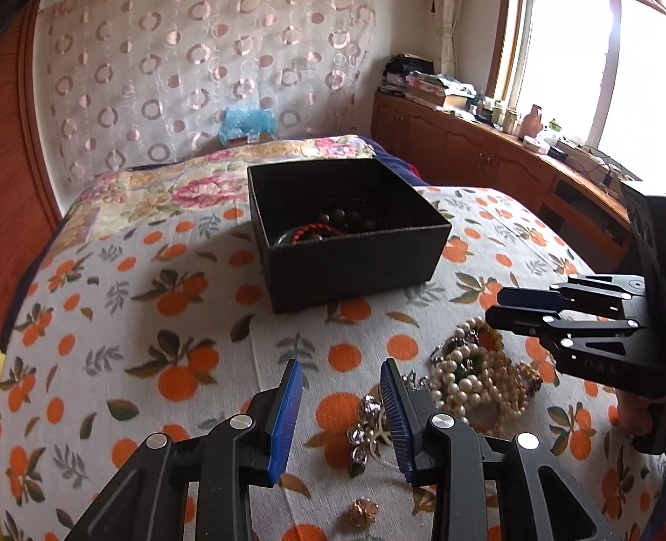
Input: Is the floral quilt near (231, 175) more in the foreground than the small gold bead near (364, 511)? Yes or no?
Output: no
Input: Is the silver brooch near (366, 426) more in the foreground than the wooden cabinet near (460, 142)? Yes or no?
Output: yes
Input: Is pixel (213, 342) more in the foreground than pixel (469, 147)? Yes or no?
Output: yes
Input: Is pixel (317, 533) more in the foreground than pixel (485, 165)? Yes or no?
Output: yes
